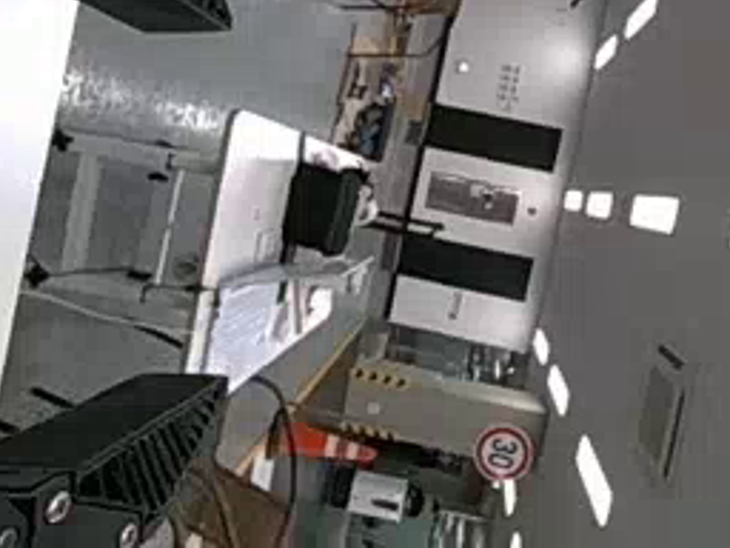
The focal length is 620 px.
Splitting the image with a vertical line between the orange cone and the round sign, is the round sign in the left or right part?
Right
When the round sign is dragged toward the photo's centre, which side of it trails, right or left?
Right
